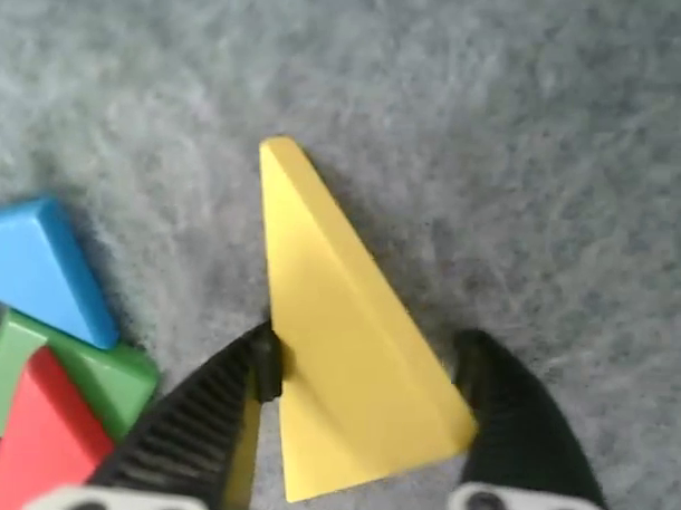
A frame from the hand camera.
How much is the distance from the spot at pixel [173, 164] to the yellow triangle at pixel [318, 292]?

~3.8 centimeters

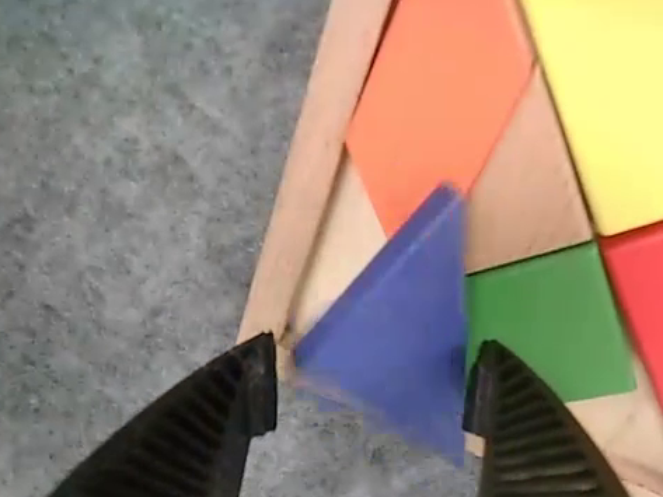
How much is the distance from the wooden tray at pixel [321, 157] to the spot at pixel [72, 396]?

~10.4 centimeters

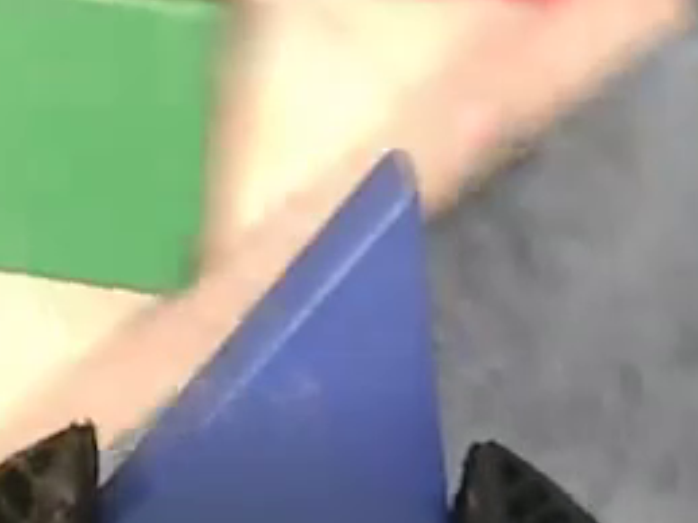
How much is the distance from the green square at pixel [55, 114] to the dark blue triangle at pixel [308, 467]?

~5.1 centimeters

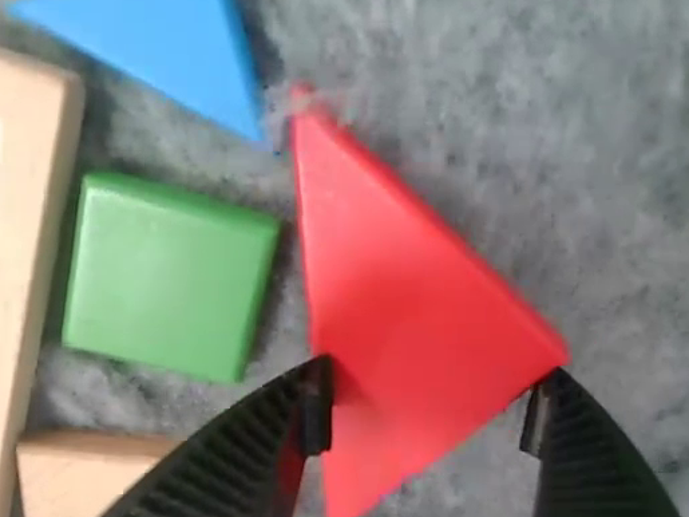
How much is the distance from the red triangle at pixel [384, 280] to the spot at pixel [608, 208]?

~4.4 centimeters

